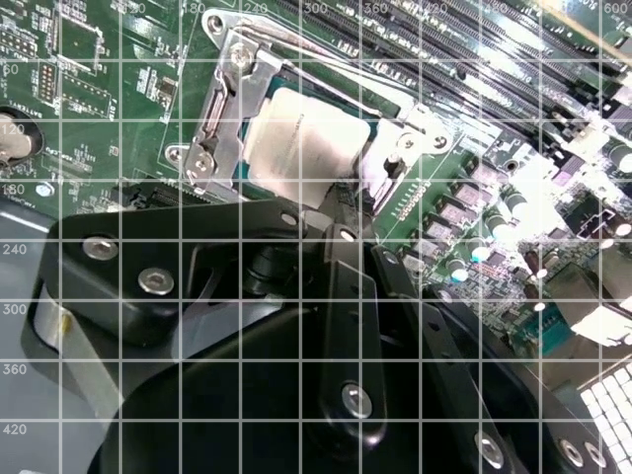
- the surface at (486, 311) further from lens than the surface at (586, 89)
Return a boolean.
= True
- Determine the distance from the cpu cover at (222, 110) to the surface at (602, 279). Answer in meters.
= 0.177
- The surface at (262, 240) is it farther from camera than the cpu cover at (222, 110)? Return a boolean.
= False
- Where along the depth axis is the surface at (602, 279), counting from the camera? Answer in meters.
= 0.172
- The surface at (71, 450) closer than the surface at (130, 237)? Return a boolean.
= False
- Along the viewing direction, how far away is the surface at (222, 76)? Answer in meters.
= 0.142
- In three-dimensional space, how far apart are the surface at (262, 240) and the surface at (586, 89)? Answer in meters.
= 0.125
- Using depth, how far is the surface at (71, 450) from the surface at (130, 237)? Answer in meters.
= 0.271
